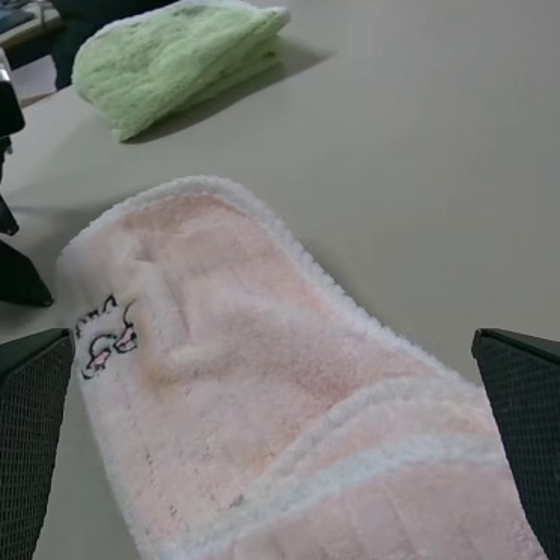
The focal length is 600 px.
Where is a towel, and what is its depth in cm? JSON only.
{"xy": [313, 485], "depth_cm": 16.5}
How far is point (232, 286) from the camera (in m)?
0.254
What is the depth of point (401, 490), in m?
0.149
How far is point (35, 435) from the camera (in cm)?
8.2
